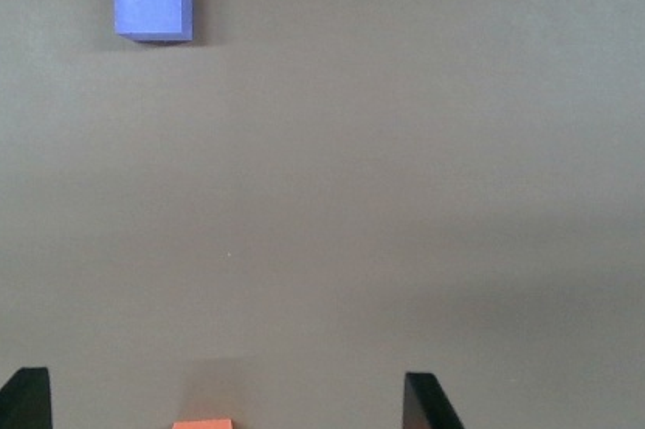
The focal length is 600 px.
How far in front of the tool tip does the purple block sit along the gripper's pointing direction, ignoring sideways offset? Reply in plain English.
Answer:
Something like 38.0cm.
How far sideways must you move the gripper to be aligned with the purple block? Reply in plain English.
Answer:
Looks like 9.0cm to the left.
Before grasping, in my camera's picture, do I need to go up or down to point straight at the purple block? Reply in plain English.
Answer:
Nudge it up.
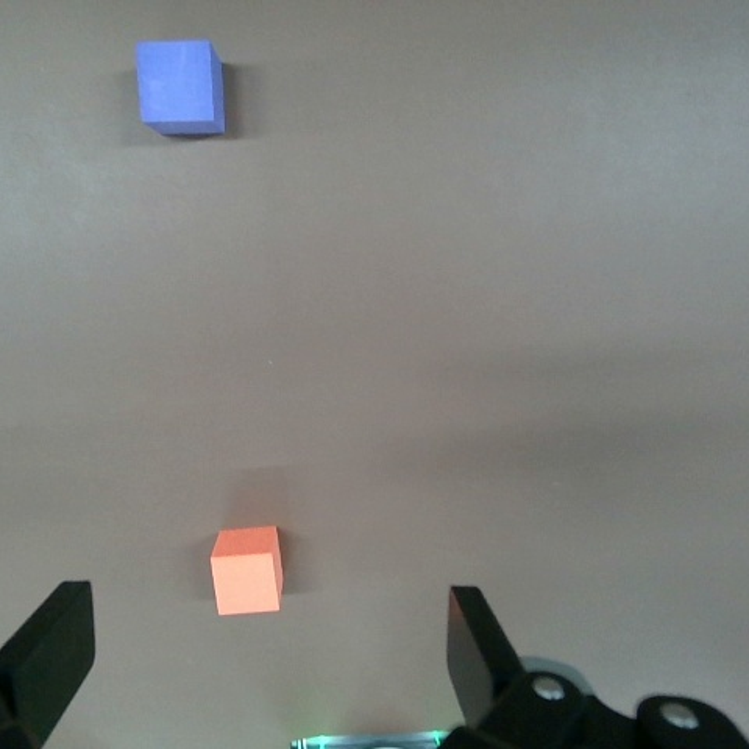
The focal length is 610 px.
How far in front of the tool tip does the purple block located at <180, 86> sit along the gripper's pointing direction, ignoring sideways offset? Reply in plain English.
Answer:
Something like 34.7cm.
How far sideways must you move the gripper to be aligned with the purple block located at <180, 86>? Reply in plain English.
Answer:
Looks like 9.4cm to the left.
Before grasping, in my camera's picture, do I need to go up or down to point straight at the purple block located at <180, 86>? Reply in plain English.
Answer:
Nudge it up.
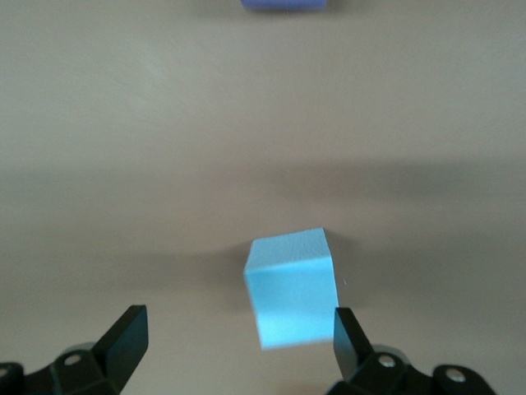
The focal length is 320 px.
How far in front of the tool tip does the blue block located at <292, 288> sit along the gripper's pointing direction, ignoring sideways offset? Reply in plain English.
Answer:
Something like 4.4cm.
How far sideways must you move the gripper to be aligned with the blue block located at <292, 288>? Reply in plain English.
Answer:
Looks like 3.0cm to the right.
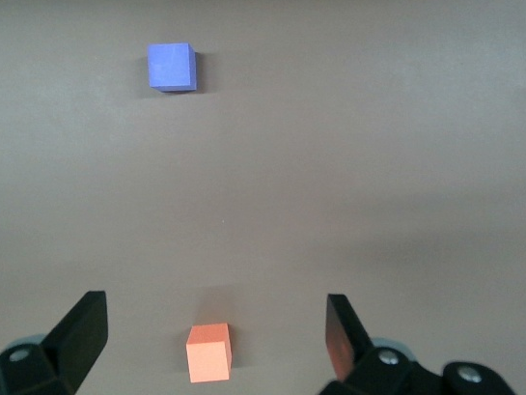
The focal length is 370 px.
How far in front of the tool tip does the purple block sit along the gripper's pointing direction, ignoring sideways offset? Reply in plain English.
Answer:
Something like 38.8cm.
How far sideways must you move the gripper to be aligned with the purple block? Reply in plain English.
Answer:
Looks like 8.8cm to the left.
